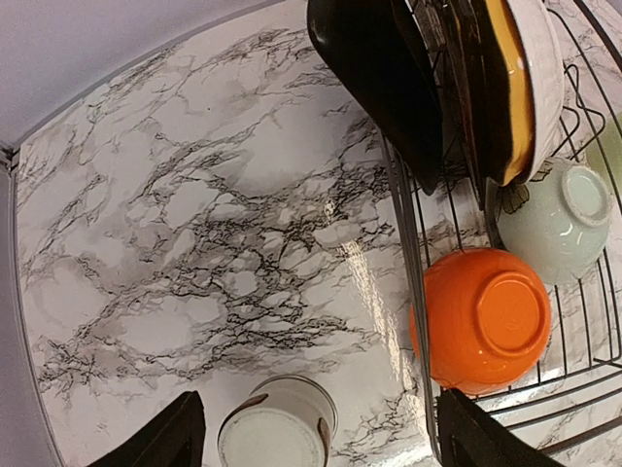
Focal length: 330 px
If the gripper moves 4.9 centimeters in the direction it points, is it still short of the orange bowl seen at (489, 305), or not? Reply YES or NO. YES
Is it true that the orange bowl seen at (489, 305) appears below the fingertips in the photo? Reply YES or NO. NO
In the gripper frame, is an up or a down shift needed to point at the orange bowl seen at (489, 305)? down
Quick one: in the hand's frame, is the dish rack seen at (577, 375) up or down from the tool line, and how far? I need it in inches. down by 4.9 inches
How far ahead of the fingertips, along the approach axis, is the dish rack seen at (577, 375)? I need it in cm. 9.4 centimeters
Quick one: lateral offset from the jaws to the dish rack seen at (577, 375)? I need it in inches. right by 9.8 inches
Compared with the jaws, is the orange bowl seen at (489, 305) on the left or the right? right
